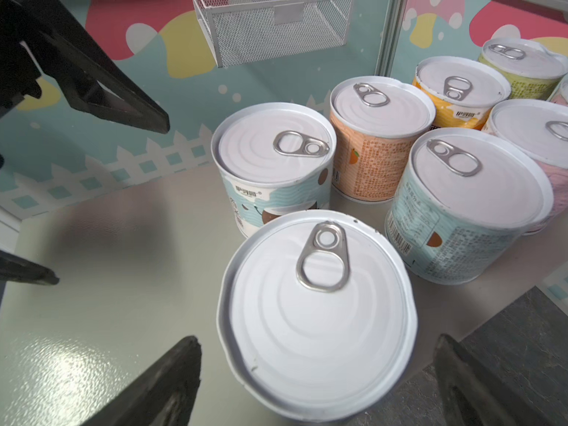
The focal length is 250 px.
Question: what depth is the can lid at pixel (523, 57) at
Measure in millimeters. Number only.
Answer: 233

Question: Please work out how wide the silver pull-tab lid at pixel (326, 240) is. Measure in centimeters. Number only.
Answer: 2.3

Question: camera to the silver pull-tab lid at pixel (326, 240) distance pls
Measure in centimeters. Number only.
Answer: 12.2

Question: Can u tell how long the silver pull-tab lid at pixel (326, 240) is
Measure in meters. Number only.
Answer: 0.033

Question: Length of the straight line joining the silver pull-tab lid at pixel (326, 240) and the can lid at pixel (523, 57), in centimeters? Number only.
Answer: 26.6

